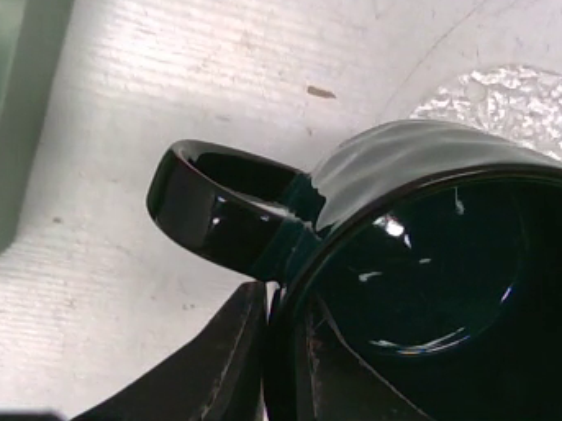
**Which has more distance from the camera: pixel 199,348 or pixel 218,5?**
Pixel 218,5

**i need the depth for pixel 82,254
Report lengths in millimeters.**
278 millimeters

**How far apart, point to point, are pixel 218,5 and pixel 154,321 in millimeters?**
138 millimeters

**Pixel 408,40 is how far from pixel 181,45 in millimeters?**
97 millimeters

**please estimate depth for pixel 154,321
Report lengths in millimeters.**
285 millimeters

